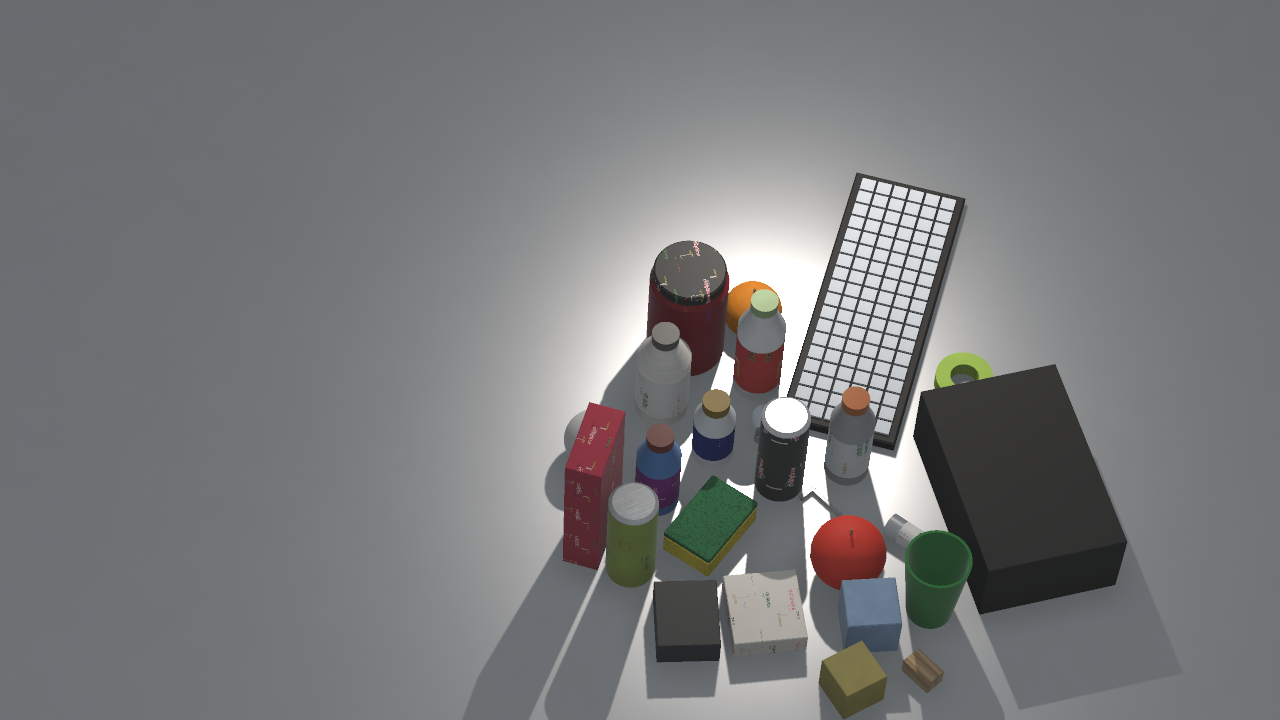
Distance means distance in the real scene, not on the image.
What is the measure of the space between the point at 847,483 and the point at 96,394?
834 mm

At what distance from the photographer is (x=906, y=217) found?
153.47 inches

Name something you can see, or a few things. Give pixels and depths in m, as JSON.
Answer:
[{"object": "sponge", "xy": [710, 525], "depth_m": 3.631}, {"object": "hex key", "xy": [821, 499], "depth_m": 3.689}]

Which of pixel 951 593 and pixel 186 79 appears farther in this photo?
pixel 186 79

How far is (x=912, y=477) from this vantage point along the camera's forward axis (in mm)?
3715

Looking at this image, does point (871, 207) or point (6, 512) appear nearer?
point (6, 512)

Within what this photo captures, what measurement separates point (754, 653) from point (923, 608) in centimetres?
18.4

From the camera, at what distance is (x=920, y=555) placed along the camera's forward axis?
3.578m

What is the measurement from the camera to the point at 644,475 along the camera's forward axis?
3620 mm

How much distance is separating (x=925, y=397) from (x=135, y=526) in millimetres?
863

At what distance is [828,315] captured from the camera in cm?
381.5

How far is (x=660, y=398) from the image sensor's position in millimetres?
3699

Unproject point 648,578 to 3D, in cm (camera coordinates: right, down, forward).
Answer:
(0.9, 23.3, 361.9)

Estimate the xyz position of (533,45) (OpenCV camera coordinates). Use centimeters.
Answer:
(-12.7, -37.6, 405.0)

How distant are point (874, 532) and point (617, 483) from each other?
27.8 cm

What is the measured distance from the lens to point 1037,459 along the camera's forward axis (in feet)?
11.897

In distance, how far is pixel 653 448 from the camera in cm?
358.7
